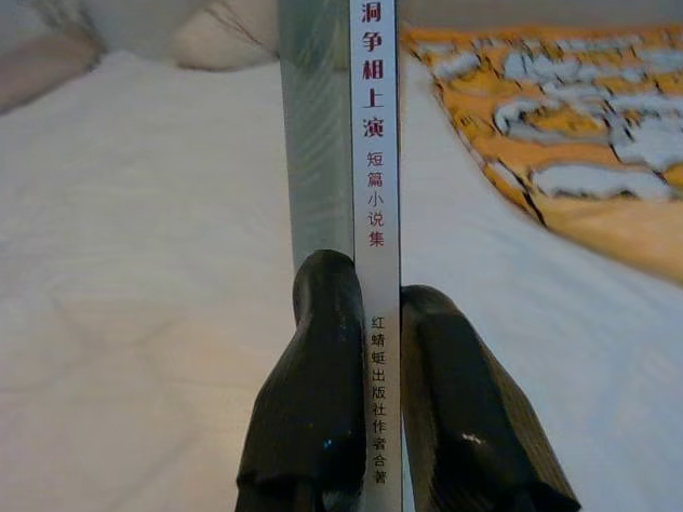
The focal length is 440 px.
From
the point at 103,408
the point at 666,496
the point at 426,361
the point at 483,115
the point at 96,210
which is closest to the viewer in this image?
the point at 426,361

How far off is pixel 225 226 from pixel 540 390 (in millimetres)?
319

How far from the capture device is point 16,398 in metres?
0.281

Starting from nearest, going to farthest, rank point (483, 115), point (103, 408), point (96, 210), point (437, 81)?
point (103, 408)
point (96, 210)
point (483, 115)
point (437, 81)

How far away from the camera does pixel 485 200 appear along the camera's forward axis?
0.473 m

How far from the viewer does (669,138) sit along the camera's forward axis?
56.3cm

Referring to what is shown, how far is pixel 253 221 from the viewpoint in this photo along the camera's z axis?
451mm

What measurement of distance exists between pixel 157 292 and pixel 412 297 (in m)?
0.324

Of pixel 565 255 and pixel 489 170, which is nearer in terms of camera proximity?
pixel 565 255

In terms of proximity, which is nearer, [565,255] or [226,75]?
[565,255]

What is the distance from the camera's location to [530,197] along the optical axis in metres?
0.447

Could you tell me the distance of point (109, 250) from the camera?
415mm

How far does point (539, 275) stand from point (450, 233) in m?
0.092

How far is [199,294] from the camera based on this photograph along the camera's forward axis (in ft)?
1.180

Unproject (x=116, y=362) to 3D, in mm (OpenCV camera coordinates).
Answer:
(-156, 74, 303)

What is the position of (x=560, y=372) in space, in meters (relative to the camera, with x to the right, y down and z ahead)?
(0.145, 0.077, 0.288)

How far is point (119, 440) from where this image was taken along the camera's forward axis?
0.257 m

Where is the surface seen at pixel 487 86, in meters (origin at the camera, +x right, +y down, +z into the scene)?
(0.258, -0.298, 0.768)

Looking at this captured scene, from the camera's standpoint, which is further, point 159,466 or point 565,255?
point 565,255

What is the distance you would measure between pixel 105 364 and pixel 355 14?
11.96 inches

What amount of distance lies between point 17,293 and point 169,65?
0.798 metres

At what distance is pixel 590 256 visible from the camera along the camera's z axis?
1.268 feet

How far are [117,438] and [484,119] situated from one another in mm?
604
